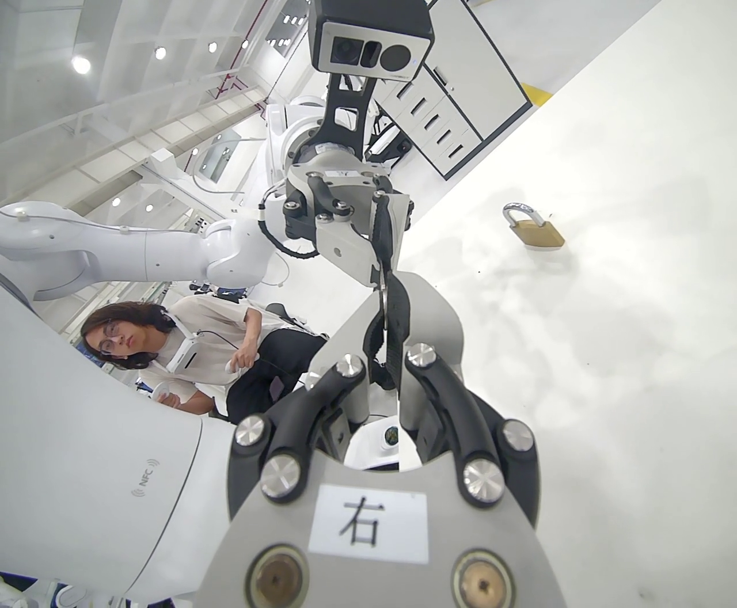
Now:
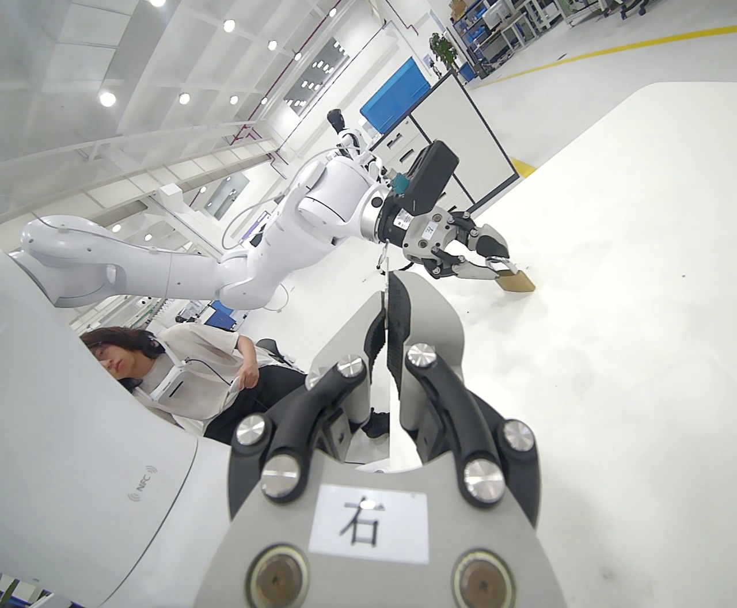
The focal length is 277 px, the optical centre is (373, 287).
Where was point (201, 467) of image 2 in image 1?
[207, 451]
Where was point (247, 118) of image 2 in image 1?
[230, 67]
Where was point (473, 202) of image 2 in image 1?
[481, 139]
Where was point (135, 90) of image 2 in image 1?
[108, 51]
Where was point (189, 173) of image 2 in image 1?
[177, 135]
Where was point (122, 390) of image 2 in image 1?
[115, 383]
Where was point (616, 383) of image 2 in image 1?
[663, 363]
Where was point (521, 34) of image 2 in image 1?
out of view
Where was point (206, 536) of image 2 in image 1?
[218, 520]
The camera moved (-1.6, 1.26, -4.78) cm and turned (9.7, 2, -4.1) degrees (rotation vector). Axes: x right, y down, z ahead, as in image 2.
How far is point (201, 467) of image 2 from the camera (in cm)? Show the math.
Same point in image 1: (207, 451)
Lens distortion: too large to triangulate
Estimated depth ≈ 33.3 cm
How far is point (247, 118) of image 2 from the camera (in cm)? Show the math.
Same point in image 1: (230, 67)
Lens distortion: too large to triangulate
Estimated depth ≈ 544.8 cm
